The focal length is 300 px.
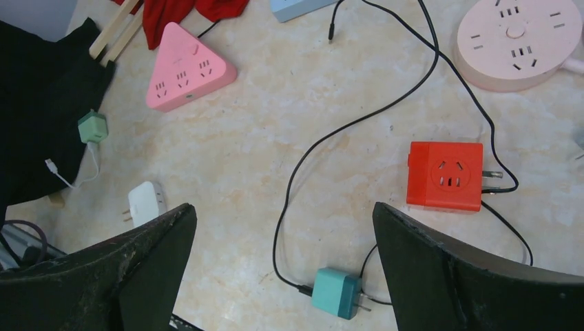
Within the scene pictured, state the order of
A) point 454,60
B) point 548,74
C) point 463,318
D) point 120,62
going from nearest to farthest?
point 463,318, point 548,74, point 454,60, point 120,62

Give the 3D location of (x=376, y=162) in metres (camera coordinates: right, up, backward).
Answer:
(0.097, 0.006, -0.343)

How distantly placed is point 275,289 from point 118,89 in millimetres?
459

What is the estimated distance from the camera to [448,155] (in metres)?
0.261

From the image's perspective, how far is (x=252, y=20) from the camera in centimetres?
45.6

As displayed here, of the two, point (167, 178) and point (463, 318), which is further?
point (167, 178)

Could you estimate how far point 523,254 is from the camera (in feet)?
0.900

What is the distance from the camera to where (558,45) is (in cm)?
27.2

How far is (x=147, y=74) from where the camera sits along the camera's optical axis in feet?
1.716

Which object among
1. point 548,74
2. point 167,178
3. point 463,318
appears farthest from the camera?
point 167,178

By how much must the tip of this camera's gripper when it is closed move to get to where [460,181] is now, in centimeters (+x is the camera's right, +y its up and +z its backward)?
(14.8, 0.8, -10.4)

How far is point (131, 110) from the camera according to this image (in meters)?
0.521

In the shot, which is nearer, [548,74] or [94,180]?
[548,74]

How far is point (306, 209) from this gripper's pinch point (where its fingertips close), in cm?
21.7

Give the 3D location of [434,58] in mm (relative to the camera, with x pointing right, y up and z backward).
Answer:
(163, 124, -337)

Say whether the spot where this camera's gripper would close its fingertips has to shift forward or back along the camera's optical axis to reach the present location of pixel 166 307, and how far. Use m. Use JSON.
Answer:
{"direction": "back", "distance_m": 0.034}

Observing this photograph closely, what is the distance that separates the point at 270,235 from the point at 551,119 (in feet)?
1.055

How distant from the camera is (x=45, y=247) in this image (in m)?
0.529

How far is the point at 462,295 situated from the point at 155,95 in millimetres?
482

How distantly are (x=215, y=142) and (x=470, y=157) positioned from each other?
0.323 meters

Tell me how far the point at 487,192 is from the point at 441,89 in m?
0.120

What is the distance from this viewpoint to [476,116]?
1.024ft

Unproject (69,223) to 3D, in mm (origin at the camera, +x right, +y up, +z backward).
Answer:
(-396, -99, -524)

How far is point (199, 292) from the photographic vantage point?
1.302 feet

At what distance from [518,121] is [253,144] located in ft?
0.999

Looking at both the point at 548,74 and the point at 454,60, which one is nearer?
the point at 548,74

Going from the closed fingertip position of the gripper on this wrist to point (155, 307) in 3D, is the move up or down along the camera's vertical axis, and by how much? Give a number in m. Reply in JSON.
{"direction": "down", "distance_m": 0.030}
